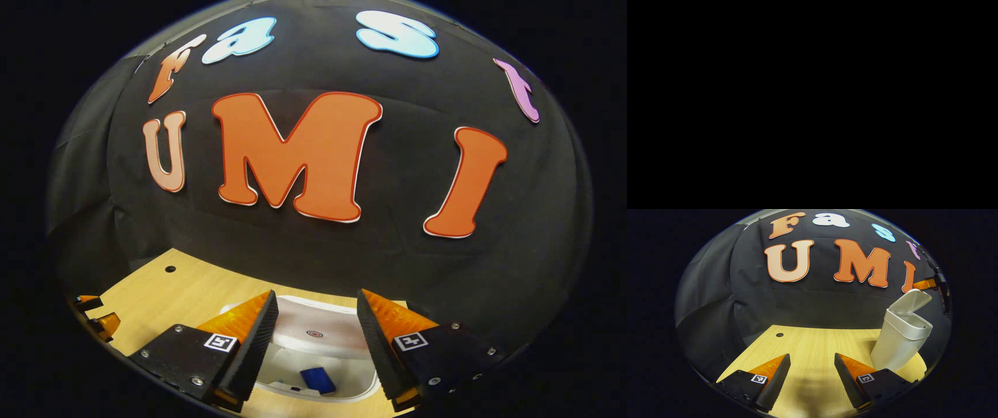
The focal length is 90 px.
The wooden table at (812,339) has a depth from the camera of 0.342 metres.
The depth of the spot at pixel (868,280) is 0.258 metres.
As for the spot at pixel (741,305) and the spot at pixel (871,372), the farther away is the spot at pixel (741,305).
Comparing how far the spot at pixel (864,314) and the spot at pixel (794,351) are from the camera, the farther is the spot at pixel (864,314).
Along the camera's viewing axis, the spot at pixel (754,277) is 0.319 metres out.
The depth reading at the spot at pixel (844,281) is 0.286 metres.
